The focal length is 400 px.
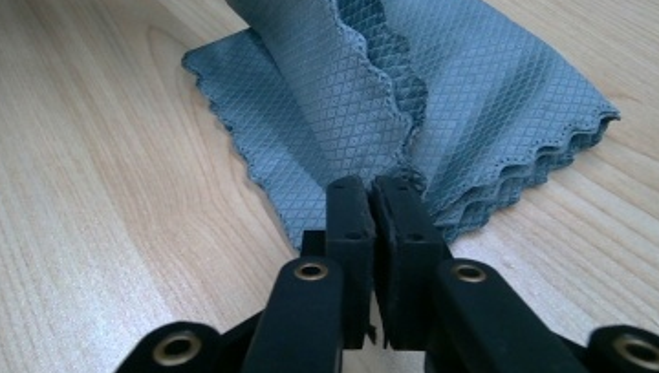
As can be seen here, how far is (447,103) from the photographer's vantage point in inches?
5.21

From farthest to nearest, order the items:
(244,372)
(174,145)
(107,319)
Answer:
(174,145) > (107,319) > (244,372)

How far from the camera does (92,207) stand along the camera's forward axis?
0.426 ft

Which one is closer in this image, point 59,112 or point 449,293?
point 449,293

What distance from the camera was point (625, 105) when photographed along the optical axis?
14.8 centimetres

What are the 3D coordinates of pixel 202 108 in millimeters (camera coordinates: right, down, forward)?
(-47, -29, 150)

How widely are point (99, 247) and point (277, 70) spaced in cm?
8.2

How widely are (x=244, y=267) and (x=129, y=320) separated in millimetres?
34

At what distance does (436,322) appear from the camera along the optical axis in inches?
2.78

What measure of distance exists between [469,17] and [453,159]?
65mm

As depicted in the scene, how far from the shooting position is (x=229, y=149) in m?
0.136

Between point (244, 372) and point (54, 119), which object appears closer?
point (244, 372)

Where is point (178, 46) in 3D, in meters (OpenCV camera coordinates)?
(-0.064, -0.060, 0.171)

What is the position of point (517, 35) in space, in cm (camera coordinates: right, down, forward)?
(6.7, -5.4, 14.2)

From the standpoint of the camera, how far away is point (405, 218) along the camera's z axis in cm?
7.9

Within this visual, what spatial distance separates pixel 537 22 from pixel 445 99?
80 mm

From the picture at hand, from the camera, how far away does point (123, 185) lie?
13.4 cm

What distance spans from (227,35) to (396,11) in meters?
0.067

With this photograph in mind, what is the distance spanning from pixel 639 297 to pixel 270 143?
0.117m

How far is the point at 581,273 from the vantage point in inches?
4.47

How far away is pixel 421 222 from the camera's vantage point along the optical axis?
0.078m

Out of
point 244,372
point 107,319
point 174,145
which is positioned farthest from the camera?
point 174,145

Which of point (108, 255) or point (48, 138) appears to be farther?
point (48, 138)
